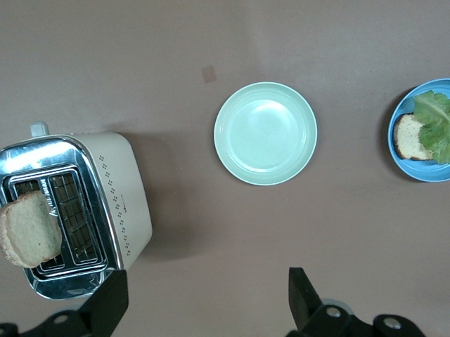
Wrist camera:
Q1. Would the mint-green plate @ (266, 126) turn out too wide for fingers spreading to 40 cm? True or false?
A1. false

Q2. right or left: where does the bread slice @ (30, 232) have to go to get to the mint-green plate @ (266, 126)?
A2. right

Q3. In comparison with the mint-green plate @ (266, 126), is the toaster @ (86, 175) positioned left or right in the photo?
A3. left

Q4. To get to the toaster @ (86, 175), does the bread slice @ (30, 232) need to travel up or down in the frame?
A4. up

